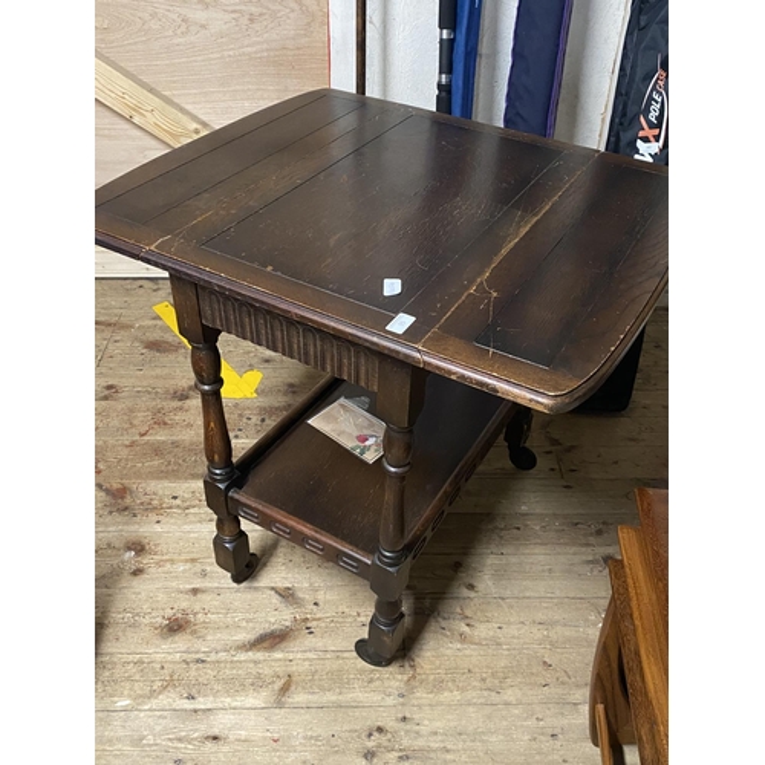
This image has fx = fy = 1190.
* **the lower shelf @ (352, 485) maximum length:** 0.6 meters.
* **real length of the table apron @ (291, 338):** 0.3 meters.
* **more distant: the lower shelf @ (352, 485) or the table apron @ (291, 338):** The lower shelf.
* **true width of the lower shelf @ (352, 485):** 0.4 meters.
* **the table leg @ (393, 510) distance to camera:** 2.1 meters.
